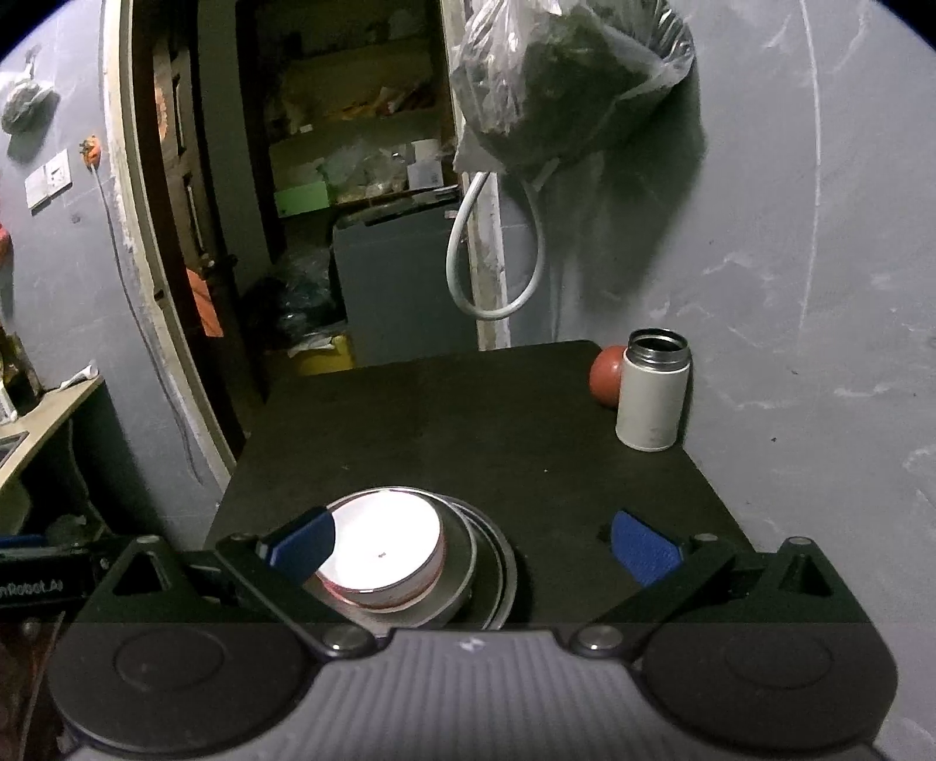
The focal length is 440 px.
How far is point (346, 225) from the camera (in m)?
1.096
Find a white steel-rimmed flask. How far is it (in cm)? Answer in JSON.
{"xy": [654, 391], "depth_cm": 38.0}
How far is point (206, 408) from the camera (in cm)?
91.5
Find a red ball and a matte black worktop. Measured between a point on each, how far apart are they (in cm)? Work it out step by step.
Red ball: pixel (606, 375), depth ~ 45.4 cm
Matte black worktop: pixel (468, 428), depth ~ 47.2 cm
Difference across the image ~ 15.7 cm
Depth difference = 47.2 - 45.4 = 1.8 cm
Straight-line distance = sqrt(difference across the image**2 + depth difference**2) = sqrt(15.7**2 + 1.8**2) = 15.8 cm
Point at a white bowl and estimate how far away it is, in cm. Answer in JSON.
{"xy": [381, 548], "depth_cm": 24.9}
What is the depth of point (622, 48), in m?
0.236
